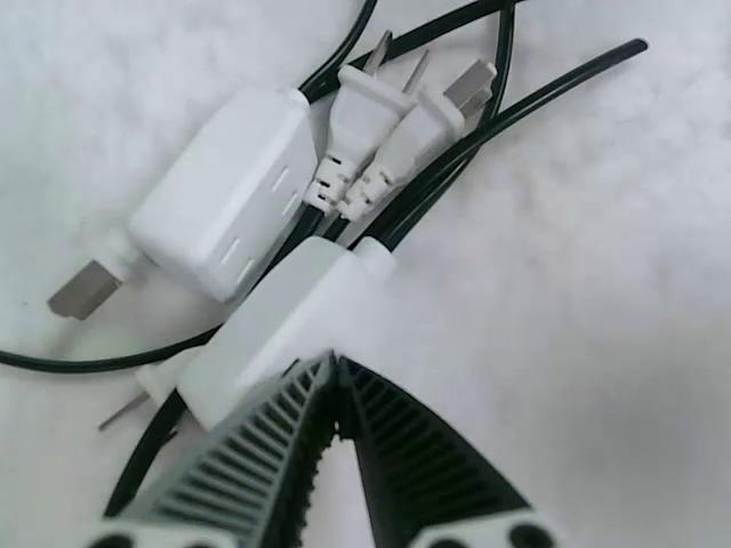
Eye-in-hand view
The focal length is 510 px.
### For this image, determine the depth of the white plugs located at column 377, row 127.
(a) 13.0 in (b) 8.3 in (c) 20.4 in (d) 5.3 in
(d)

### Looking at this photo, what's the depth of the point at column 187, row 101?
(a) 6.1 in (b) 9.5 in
(a)

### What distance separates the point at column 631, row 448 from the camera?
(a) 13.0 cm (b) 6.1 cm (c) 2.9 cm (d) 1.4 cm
(a)

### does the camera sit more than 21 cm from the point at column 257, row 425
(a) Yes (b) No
(b)

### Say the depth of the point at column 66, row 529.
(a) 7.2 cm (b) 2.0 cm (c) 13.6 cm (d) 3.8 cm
(c)

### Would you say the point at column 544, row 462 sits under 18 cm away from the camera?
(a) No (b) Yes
(b)

